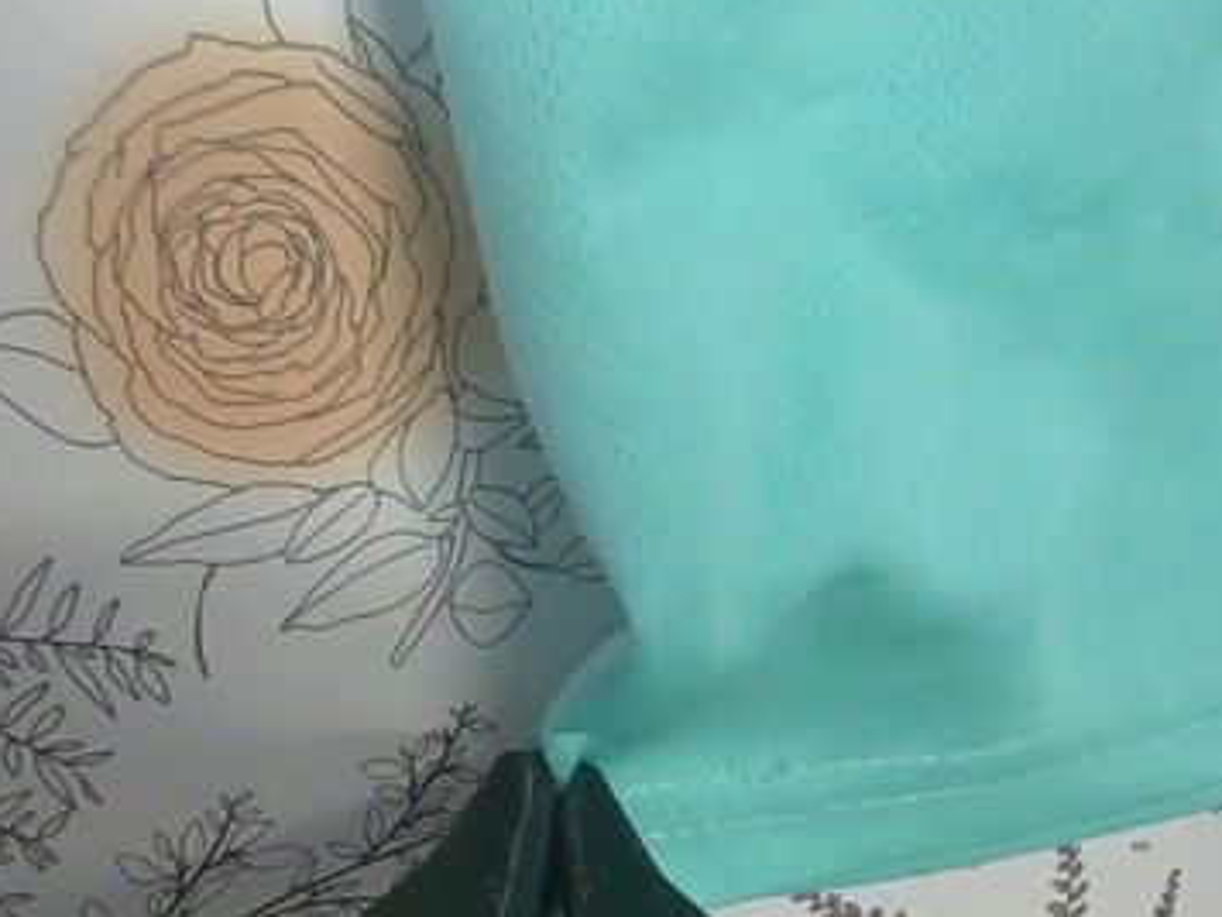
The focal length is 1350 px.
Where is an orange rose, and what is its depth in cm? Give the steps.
Position in the image: (255, 238)
Edges: (259, 46), (259, 479)
Size in pixels = 479 - 46 = 433 px
Actual size ≈ 3.9 cm
Depth = focal length * actual size / size in pixels = 1350 * 3.9 / 433 = 12.2 cm
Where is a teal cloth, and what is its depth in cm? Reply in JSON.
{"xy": [1086, 242], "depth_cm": 14.4}
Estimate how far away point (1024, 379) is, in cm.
14.9
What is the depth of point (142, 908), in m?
0.146
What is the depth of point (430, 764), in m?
0.150
